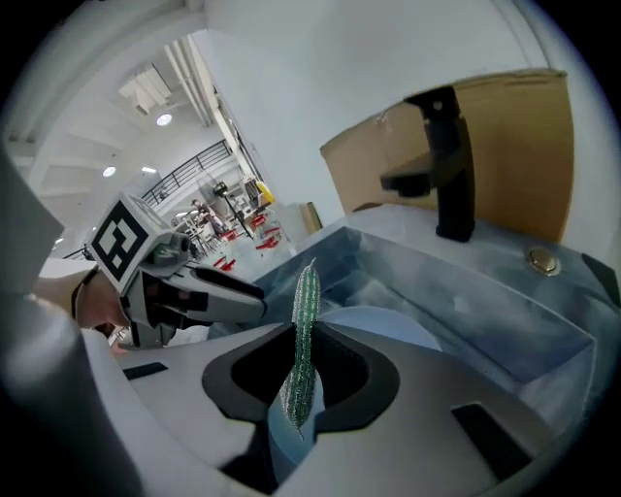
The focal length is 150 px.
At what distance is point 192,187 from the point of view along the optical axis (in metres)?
3.383

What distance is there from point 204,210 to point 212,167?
1.284 meters

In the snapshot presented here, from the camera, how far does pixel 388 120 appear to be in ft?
0.699

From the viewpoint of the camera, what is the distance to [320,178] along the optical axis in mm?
593

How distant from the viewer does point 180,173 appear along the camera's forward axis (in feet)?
10.206

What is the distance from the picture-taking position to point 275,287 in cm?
30.3

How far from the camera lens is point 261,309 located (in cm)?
15.4

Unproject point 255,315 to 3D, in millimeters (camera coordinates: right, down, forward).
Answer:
(-62, 79, 151)

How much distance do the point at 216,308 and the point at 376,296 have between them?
282 mm

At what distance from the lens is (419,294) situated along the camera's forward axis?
0.660 feet

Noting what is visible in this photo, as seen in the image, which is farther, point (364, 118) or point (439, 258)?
point (364, 118)

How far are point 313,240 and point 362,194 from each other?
0.718ft

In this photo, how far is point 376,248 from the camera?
253 millimetres

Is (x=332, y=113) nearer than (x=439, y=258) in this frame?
No

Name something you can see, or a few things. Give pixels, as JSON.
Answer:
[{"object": "plate", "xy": [388, 325]}]

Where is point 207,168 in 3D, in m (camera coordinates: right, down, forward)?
(-2.906, -2.194, 3.353)

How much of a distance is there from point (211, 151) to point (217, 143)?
1.017 ft

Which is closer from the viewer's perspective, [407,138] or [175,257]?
[175,257]
